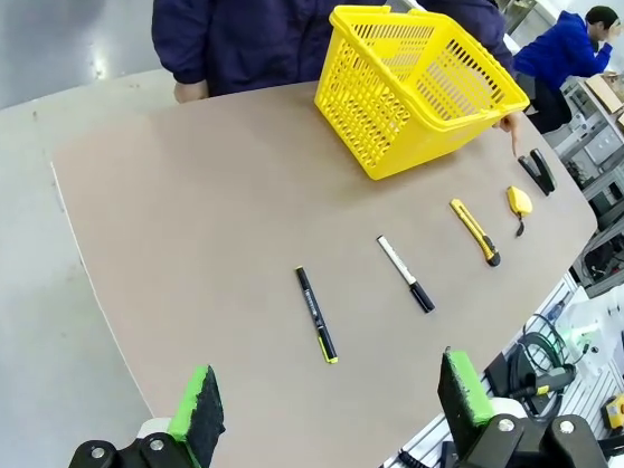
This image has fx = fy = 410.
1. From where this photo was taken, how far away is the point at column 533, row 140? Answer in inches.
Estimated at 39.9 inches.
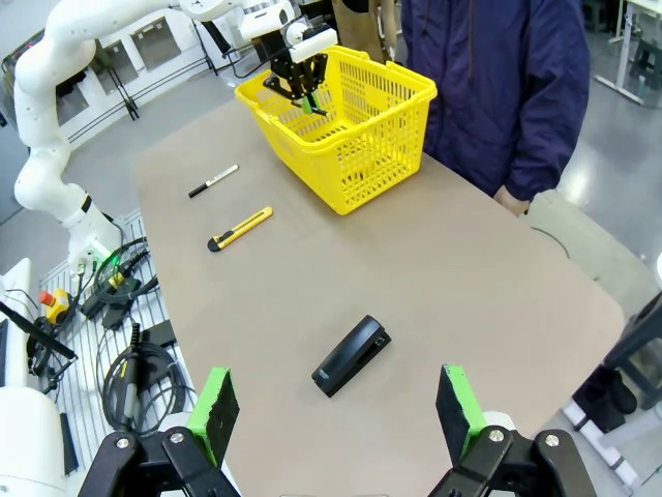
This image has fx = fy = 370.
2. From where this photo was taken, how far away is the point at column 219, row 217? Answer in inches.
Estimated at 29.9 inches.
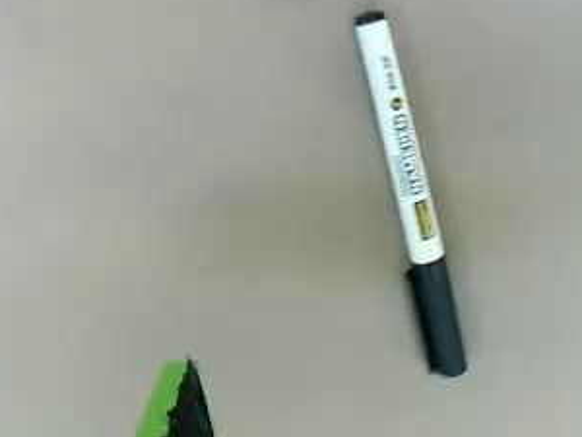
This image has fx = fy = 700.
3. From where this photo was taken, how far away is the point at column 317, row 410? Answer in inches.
Estimated at 11.2 inches.
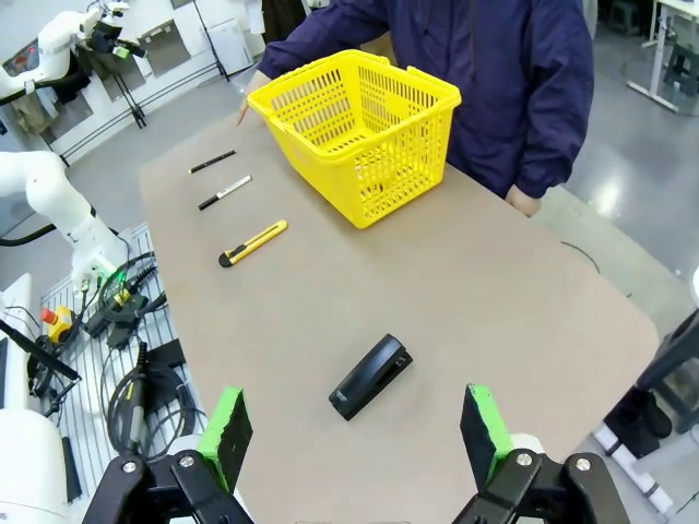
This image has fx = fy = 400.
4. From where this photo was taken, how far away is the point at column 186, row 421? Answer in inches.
Estimated at 26.4 inches.
